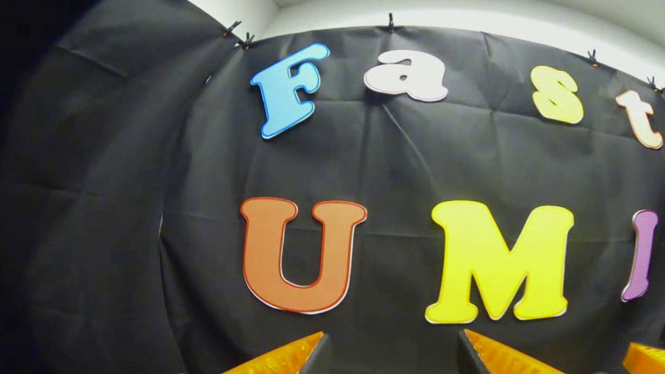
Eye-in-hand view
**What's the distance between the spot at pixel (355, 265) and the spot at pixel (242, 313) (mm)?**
Around 316 millimeters, point to point.

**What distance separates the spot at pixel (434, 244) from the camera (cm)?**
The depth is 50.9 centimeters.

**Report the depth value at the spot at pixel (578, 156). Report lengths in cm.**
Estimated at 47.0 centimeters.

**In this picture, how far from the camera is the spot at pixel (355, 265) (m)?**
Close to 0.535 meters.

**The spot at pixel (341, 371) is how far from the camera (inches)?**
The camera is 18.9 inches from the spot at pixel (341, 371).

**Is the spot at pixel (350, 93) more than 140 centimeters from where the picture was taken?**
No.

